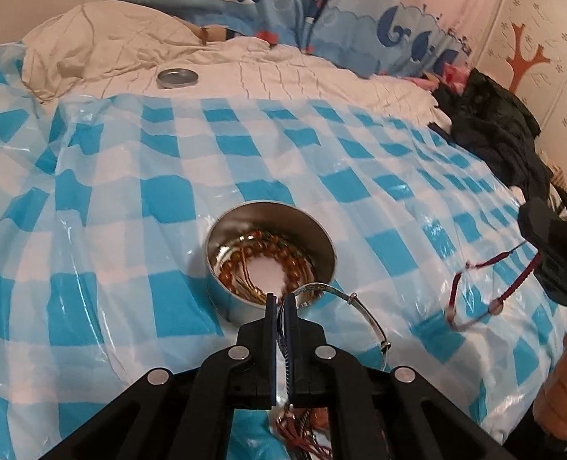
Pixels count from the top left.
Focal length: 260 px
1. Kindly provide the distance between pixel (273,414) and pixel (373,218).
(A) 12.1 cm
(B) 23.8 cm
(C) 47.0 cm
B
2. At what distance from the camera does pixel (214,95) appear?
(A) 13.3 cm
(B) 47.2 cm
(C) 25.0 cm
B
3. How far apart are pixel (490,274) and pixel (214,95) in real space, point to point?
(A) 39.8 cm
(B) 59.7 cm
B
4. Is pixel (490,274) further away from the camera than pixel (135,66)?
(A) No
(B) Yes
A
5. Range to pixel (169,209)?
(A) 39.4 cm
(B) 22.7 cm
B
